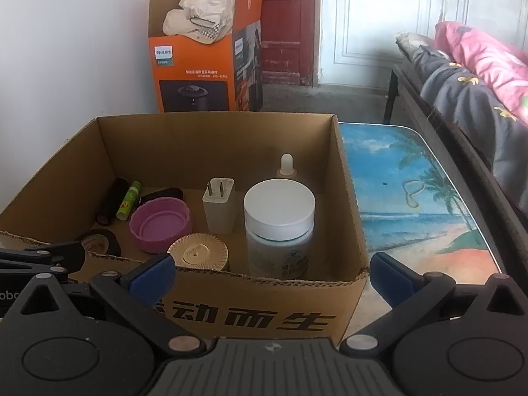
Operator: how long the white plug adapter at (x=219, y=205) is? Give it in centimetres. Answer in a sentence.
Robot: The estimated length of the white plug adapter at (x=219, y=205) is 6.0 cm.
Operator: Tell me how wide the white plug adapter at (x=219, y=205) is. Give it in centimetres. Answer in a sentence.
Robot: The real-world width of the white plug adapter at (x=219, y=205) is close to 3.4 cm.
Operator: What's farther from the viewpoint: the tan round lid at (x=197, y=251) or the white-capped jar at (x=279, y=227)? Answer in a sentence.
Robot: When the tan round lid at (x=197, y=251) and the white-capped jar at (x=279, y=227) are compared by camera distance, the farther is the tan round lid.
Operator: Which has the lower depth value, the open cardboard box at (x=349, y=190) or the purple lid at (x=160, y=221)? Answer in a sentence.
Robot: The open cardboard box at (x=349, y=190) and the purple lid at (x=160, y=221) differ in depth, and the closer of them is the open cardboard box.
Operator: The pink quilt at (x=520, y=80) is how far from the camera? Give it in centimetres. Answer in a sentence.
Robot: The distance from the camera to the pink quilt at (x=520, y=80) is 52.5 cm.
